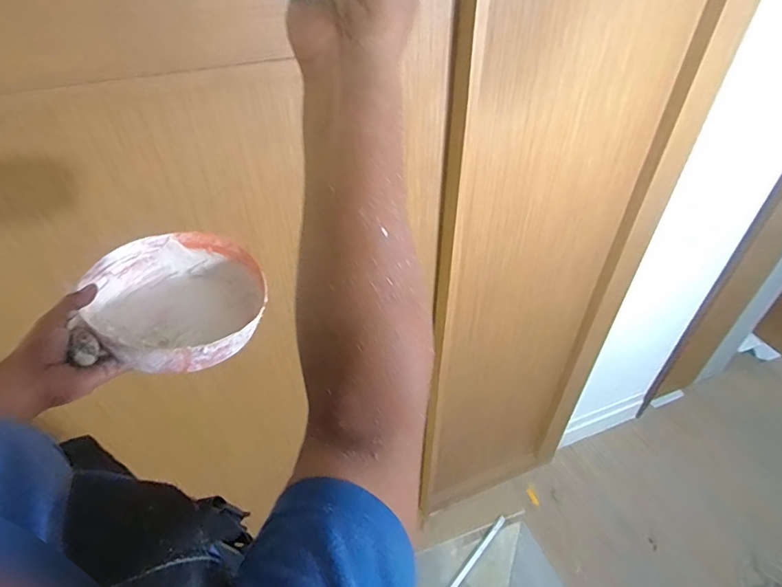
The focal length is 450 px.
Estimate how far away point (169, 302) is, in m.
0.54
